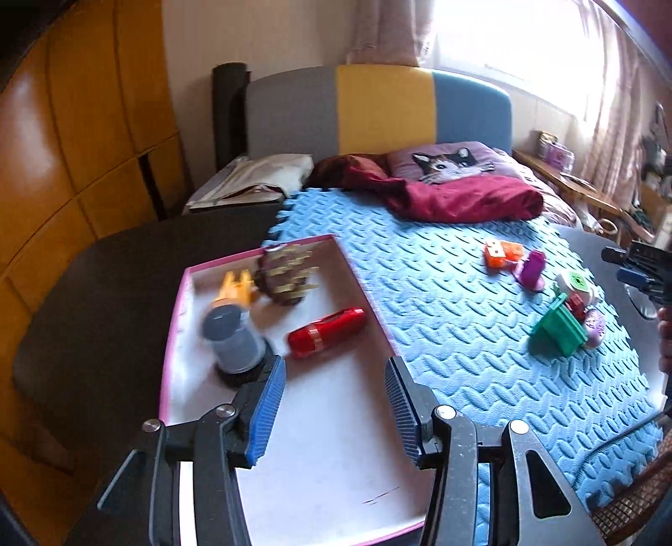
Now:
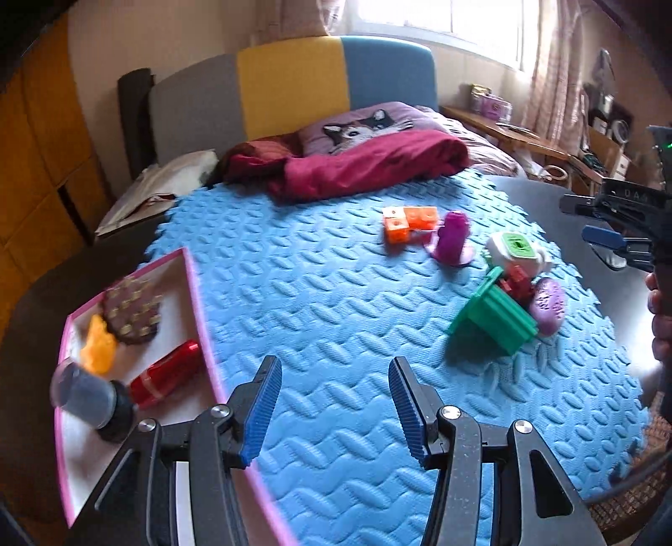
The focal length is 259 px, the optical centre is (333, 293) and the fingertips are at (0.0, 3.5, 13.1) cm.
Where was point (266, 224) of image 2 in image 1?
[391, 232]
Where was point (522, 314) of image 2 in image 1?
[578, 326]
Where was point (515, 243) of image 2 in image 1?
[576, 279]
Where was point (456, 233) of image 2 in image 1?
[537, 266]
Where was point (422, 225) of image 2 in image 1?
[511, 257]
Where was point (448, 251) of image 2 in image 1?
[528, 279]
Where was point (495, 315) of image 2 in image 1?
[562, 323]
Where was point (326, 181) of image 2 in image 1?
[439, 208]
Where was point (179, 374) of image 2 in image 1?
[340, 333]
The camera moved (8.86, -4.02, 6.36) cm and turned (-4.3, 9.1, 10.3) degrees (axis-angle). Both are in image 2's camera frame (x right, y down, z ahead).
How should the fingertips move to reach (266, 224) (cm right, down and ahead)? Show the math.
In image 1: (391, 232)
Lens distortion: too large to triangulate
Depth ≈ 29.7 cm
Right of the camera ≈ -8.2 cm
Down from the camera ≈ -8.4 cm
From the fingertips = (right, down, depth) − fingertips = (-8.2, -8.4, 29.7) − (0.0, 3.5, 13.1) = (-8.2, -11.9, 16.6) cm
Between the fingers? no
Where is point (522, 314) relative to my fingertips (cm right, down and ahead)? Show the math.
In image 1: (578, 326)
Lens distortion: too large to triangulate
Depth ≈ 15.3 cm
Right of the camera ≈ 13.9 cm
Down from the camera ≈ 1.6 cm
From the fingertips = (right, down, depth) − fingertips = (13.9, 1.6, 15.3) − (0.0, 3.5, 13.1) = (13.9, -1.9, 2.2) cm
Between the fingers? no
